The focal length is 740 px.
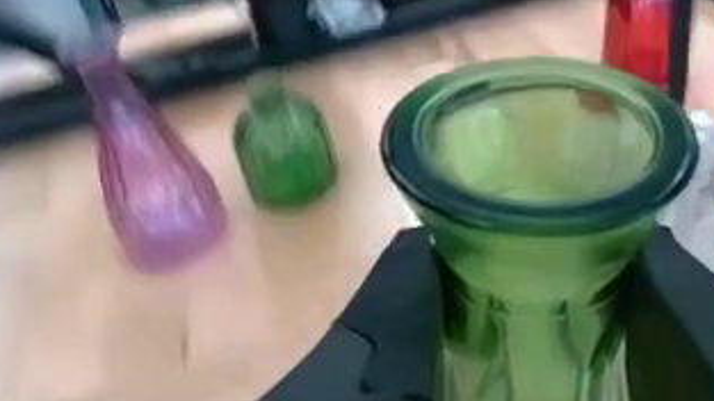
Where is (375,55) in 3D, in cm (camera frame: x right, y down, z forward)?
(1.8, -12.9, 65.7)

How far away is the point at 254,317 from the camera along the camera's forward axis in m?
0.44

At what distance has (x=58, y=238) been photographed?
0.54 metres

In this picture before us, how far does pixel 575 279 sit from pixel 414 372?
0.075 ft

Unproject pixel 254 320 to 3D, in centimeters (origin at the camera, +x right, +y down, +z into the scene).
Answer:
(-5.6, 6.7, 43.6)

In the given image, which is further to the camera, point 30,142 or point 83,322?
point 30,142

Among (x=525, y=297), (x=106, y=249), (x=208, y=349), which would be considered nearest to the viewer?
(x=525, y=297)

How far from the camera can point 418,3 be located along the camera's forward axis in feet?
2.27

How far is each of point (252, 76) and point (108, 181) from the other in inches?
8.76

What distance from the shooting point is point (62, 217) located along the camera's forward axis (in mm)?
554

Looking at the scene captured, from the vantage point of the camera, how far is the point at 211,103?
642 millimetres

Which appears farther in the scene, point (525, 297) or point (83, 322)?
point (83, 322)

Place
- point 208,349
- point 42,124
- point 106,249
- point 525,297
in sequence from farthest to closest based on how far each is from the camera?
point 42,124 → point 106,249 → point 208,349 → point 525,297

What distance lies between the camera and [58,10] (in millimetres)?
2931

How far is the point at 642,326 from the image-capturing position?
8.3 cm

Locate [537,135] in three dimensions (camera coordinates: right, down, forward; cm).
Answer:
(2.2, -0.8, 8.9)

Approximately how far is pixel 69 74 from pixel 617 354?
0.66 meters

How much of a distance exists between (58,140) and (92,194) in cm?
10.2

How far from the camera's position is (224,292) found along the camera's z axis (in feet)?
1.50

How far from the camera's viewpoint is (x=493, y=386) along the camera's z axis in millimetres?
87

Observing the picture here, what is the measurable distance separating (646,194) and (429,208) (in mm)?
23
